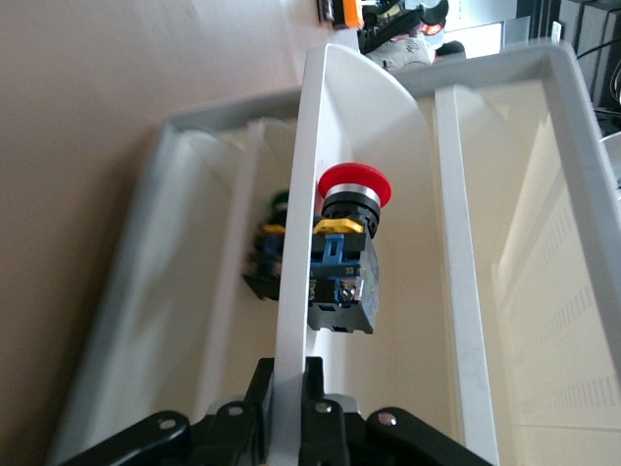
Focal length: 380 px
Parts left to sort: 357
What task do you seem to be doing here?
Handling or sorting parts in a divided container
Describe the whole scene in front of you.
Your black gripper fingers are at the bottom of the view, over a pale container split into sections by upright dividers. A red-capped push button with a yellow and blue body is in a middle section, and another dark switch-like part is on the other side of the divider. A plain brownish surface is on the left, and a person's legs and some equipment are blurred at the top.
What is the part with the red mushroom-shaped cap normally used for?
Stopping a machine in an emergency
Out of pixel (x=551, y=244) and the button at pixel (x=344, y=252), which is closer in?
The button at pixel (x=344, y=252).
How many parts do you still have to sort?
357 parts
